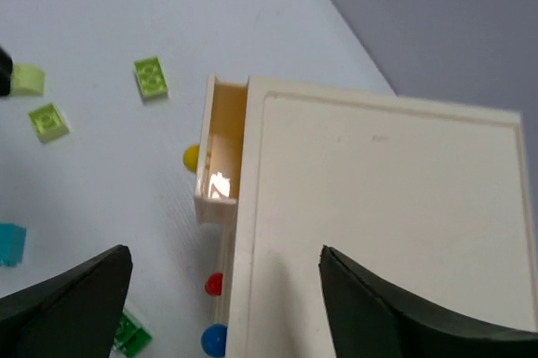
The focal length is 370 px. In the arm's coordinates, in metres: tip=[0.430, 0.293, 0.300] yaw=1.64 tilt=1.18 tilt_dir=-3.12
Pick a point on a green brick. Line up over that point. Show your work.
Green brick: at (148, 69)
Where the gripper would land: (209, 288)
Gap right in the picture ~ -0.082 m
Gap up in the picture ~ 0.272 m
Picture right, in the arm's axes = (cos(yaw), sin(yaw)) = (cos(1.64), sin(1.64)) = (-0.069, 0.998)
Picture up, in the arm's axes = (-sin(yaw), cos(yaw)) = (-0.998, -0.069)
Move = gap right * picture right + gap up * picture up = -0.082 * (-0.069, 0.998) + 0.272 * (-0.998, -0.069) = (-0.266, -0.101) m
Target = tip + move = (0.430, 0.293) + (-0.266, -0.101) = (0.164, 0.192) m
Distance to move = sqrt((-0.266)**2 + (-0.101)**2) = 0.285 m
Lined up before the move (within 0.02 m)? 0.285 >= 0.02, so no
